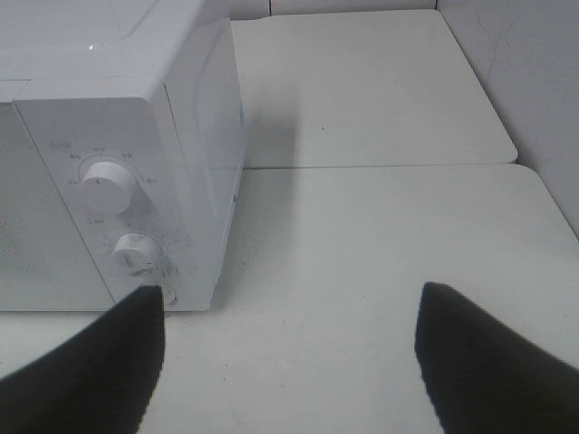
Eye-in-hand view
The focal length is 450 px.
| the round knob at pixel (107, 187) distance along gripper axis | 20.7 cm. |
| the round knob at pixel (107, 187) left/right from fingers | Left 12.6 cm. |
